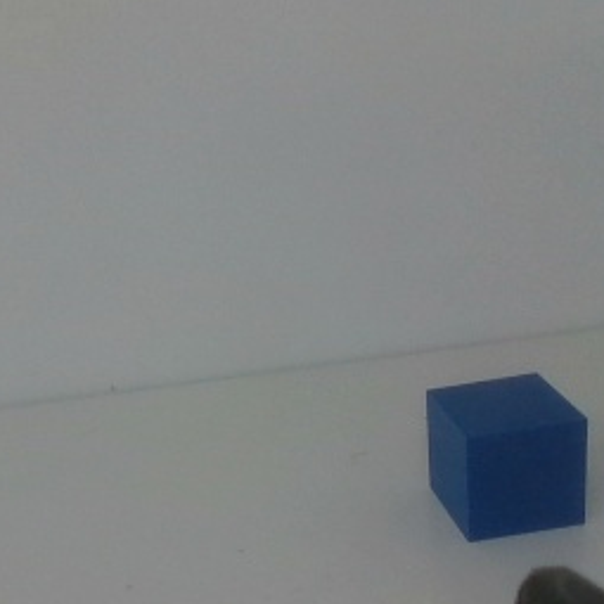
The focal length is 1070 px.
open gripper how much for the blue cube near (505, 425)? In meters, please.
0.065 meters
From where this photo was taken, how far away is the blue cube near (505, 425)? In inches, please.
16.8 inches
